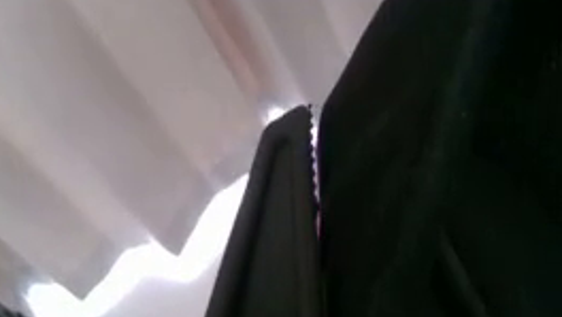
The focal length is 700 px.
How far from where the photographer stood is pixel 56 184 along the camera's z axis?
1228 mm

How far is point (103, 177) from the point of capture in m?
1.26

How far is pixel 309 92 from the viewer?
137.9 cm

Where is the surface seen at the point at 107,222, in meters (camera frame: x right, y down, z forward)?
(-0.336, 0.123, 1.337)

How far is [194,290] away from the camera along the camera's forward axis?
1371 millimetres

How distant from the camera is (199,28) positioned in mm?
1181

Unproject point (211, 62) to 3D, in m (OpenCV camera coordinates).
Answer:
(-0.124, -0.172, 1.241)

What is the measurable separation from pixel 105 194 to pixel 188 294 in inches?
10.39

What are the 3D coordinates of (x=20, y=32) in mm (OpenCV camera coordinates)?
(-391, -189, 1024)

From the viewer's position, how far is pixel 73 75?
1.11 m

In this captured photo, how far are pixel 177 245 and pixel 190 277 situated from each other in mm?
72

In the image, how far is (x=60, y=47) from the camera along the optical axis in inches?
42.14

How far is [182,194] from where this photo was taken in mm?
1383

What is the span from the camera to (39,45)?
1051 mm

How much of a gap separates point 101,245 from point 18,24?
0.50 metres
